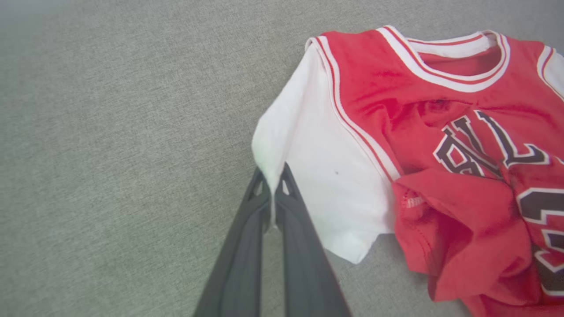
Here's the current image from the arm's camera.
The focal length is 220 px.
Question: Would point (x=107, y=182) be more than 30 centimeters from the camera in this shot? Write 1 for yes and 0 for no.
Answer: 0

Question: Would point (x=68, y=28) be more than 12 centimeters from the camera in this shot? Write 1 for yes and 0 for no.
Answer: 1

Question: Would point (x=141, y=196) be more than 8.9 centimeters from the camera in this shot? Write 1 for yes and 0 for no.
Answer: 1

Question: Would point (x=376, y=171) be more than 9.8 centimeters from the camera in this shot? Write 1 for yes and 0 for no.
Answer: 1

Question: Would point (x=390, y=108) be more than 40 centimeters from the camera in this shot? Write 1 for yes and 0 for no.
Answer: 0

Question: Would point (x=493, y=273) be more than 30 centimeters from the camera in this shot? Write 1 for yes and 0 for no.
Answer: 0

